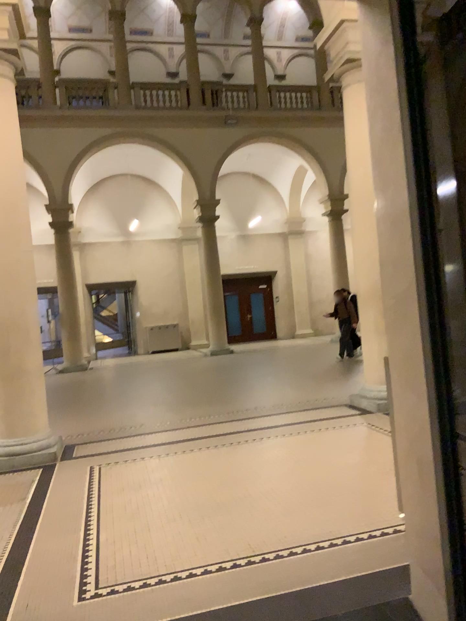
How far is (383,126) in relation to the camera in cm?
207

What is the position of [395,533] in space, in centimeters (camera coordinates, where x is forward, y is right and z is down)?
(285, 90, 127)

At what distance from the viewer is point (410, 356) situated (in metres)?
2.19

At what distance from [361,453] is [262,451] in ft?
2.95

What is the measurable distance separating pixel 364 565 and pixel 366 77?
2.31 metres

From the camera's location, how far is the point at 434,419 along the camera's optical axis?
1.59 metres

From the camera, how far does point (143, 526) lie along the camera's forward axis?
3.25m

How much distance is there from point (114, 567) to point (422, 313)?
2214 mm

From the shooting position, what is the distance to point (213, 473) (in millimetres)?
4184

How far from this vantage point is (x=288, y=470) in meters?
4.08

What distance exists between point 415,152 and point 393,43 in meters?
0.48

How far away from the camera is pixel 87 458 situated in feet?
16.1

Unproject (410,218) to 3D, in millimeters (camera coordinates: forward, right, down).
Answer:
(1572, 542, -260)

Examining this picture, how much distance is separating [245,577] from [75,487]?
202cm

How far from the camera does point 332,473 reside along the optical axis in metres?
3.94

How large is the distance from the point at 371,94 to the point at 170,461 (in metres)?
3.56

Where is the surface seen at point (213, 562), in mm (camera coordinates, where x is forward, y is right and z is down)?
(2725, -97, 1367)

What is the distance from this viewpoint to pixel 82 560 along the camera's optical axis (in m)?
2.89
